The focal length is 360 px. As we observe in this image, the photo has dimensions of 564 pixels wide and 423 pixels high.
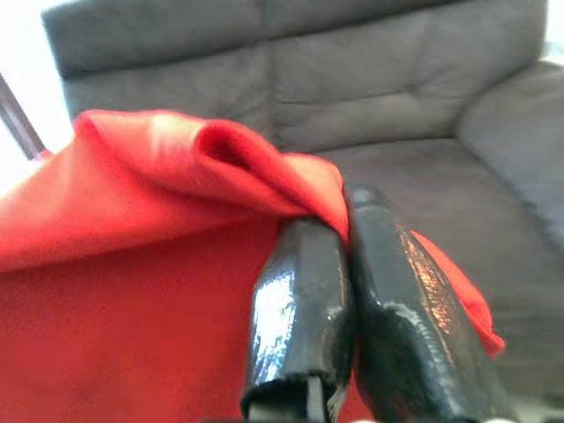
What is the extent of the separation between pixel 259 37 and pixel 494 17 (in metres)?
0.571

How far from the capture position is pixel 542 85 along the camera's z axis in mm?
792

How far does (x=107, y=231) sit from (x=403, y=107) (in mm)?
921

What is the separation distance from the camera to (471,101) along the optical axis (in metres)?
0.877

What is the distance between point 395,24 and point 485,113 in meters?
0.306

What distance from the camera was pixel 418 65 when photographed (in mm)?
878

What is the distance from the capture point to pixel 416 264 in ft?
0.200

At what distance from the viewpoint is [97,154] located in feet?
0.305

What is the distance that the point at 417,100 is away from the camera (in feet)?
2.932

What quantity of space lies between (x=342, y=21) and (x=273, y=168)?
0.946 metres

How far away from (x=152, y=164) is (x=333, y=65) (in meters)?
0.913

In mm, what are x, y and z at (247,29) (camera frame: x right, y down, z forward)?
(-89, -473, 927)

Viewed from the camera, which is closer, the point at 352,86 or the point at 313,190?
the point at 313,190

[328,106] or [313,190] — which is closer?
[313,190]

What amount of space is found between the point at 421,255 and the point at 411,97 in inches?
36.65

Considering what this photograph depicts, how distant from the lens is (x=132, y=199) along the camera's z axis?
85 millimetres

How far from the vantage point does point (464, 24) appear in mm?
851

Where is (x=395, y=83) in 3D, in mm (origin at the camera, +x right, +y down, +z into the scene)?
(285, -319, 892)

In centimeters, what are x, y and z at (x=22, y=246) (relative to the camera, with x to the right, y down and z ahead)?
(-6.7, 0.9, 9.2)

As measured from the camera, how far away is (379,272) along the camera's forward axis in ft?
0.198

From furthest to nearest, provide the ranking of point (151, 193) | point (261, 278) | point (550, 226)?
point (550, 226)
point (151, 193)
point (261, 278)

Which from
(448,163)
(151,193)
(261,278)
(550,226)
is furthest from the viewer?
(448,163)
